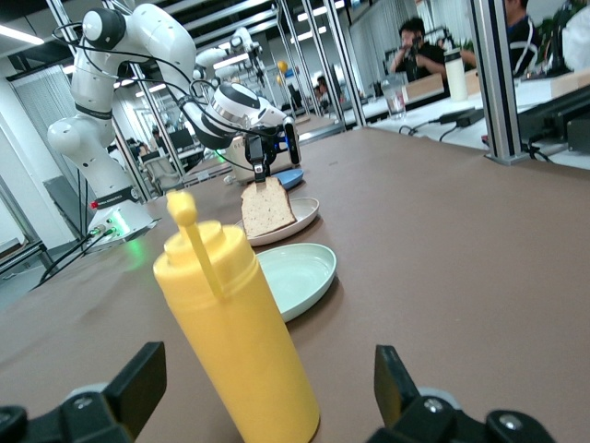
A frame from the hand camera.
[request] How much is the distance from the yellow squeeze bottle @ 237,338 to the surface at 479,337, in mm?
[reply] About 207 millimeters.
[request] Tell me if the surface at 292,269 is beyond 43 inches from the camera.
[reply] No.
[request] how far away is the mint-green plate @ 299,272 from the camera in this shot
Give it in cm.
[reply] About 50.2 centimeters.
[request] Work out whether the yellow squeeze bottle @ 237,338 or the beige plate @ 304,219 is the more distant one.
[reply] The beige plate.
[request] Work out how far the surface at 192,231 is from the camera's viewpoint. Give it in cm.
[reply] About 19.9 centimeters.
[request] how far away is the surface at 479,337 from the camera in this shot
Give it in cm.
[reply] About 29.8 centimeters.
